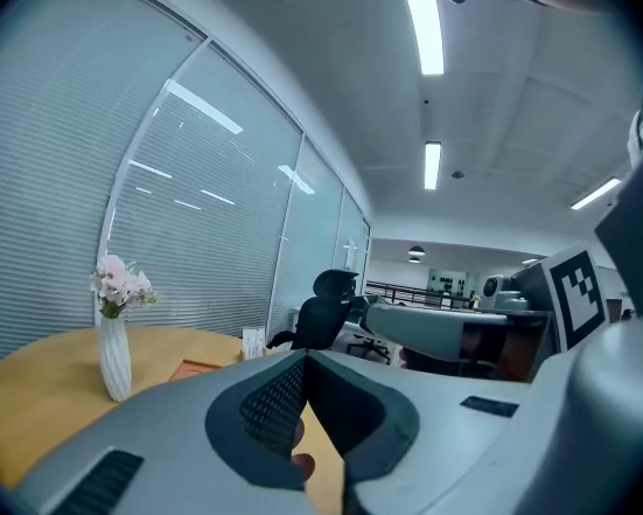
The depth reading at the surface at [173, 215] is 67.6 centimetres.
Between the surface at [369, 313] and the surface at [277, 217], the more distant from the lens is the surface at [277, 217].
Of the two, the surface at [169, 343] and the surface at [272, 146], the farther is the surface at [272, 146].
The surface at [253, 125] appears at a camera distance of 100.1 centimetres.
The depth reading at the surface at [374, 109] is 212.3 centimetres.
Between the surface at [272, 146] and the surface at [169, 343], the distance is 139.5 centimetres.
